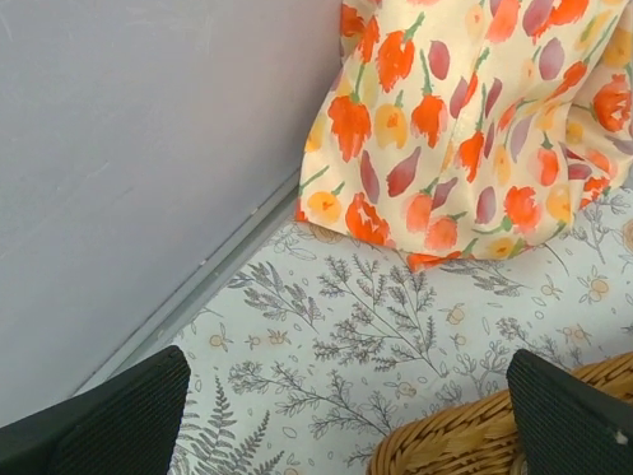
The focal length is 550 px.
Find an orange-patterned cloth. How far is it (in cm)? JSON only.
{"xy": [469, 140], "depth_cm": 35.6}
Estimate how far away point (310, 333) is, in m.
0.388
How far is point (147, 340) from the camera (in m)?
0.383
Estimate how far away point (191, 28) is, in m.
0.294
